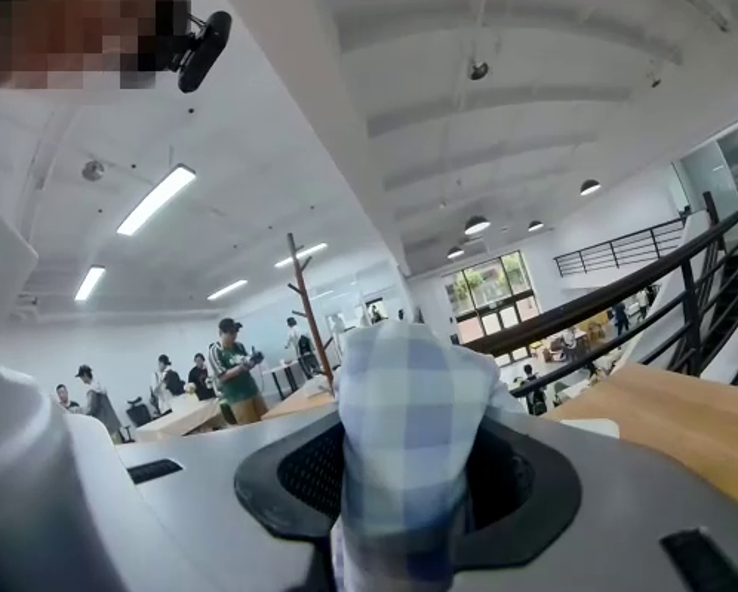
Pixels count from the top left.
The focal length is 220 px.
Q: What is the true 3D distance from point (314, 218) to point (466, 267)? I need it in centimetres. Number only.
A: 468.3
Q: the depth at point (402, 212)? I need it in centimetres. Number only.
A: 535.2
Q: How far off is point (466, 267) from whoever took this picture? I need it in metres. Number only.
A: 6.544
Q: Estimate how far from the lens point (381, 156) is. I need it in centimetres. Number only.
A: 334.6
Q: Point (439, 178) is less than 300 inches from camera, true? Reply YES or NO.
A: YES.
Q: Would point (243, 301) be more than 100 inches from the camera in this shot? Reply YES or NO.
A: YES.
